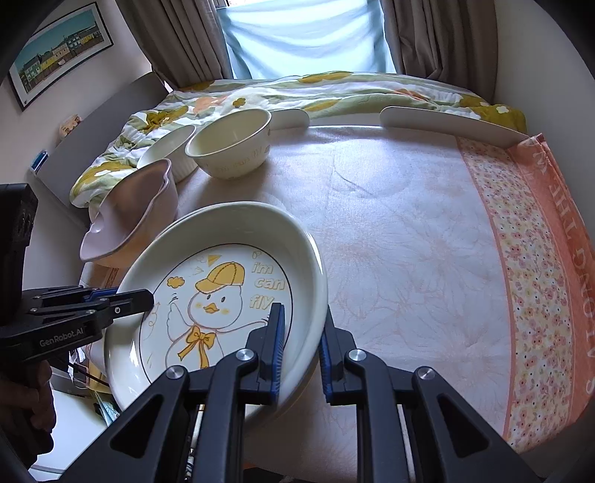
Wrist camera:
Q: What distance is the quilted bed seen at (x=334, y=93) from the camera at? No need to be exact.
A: roughly 772 millimeters
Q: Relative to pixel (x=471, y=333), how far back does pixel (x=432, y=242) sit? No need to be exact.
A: roughly 49 millimeters
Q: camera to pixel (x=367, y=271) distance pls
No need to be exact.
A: roughly 179 millimeters
